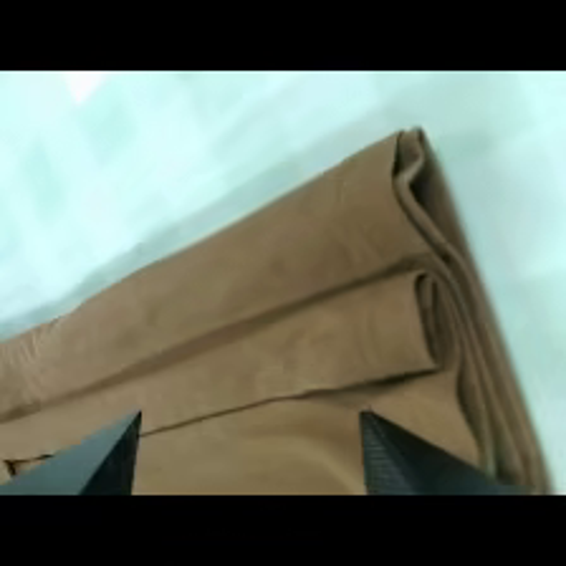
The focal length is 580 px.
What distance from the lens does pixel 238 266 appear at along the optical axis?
24.8 cm

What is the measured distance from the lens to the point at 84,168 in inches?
12.65

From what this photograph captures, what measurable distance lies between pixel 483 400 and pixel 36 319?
326mm

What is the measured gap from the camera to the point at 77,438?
36.9 cm

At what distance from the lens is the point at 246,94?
0.229 metres

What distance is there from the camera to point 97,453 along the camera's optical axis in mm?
156

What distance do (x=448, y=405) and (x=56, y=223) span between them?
0.856 ft

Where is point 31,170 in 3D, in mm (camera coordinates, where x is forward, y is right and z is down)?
(361, -133, -90)

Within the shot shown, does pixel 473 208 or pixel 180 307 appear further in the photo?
pixel 180 307

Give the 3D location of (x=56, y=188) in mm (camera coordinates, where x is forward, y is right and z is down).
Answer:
(348, -114, -76)

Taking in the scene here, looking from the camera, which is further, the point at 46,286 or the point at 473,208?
the point at 46,286

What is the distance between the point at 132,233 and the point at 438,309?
174 millimetres

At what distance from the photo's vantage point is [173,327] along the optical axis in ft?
0.934

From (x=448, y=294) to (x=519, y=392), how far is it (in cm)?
4.0

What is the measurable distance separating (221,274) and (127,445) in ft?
0.332

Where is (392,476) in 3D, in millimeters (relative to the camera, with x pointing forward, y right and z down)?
(165, 42, 46)

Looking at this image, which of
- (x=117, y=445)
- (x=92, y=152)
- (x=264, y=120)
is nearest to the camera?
(x=117, y=445)

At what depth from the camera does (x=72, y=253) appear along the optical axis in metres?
0.363

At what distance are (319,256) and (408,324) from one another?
43mm

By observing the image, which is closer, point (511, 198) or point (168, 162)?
point (511, 198)

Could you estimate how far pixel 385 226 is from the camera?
0.661 feet

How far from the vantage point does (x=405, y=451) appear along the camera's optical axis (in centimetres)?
15.9

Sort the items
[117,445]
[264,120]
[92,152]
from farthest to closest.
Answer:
1. [92,152]
2. [264,120]
3. [117,445]
